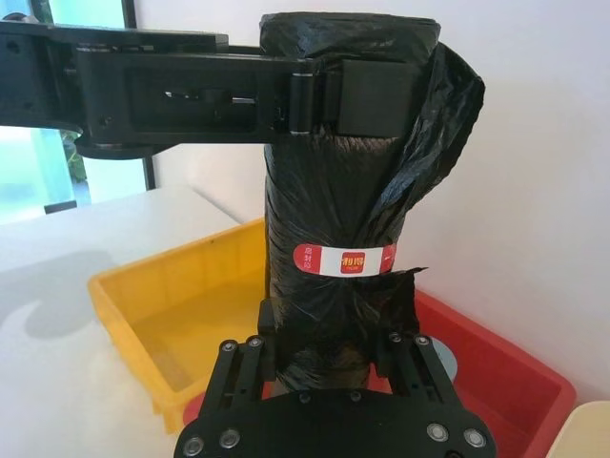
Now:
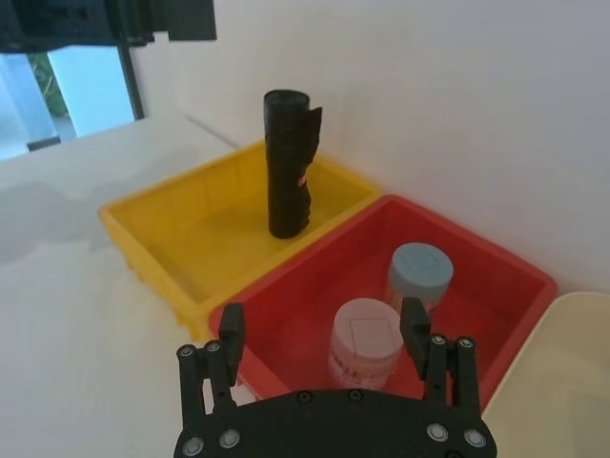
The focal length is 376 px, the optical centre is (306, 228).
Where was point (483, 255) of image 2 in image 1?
[491, 351]
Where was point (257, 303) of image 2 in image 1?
hidden
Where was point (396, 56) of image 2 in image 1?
hidden
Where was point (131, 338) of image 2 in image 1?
[100, 425]
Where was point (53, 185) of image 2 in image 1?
[53, 250]
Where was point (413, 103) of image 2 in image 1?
hidden
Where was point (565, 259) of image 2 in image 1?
[583, 361]
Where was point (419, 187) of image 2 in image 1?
[422, 273]
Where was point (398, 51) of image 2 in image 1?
hidden
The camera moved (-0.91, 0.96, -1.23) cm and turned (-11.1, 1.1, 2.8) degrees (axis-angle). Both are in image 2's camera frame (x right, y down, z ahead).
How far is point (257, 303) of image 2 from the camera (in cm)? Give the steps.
In image 1: hidden, so can't triangulate
Depth by eye ≈ 32.6 cm
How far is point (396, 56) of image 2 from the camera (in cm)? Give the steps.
In image 1: hidden, so can't triangulate
Depth by eye ≈ 37.9 cm
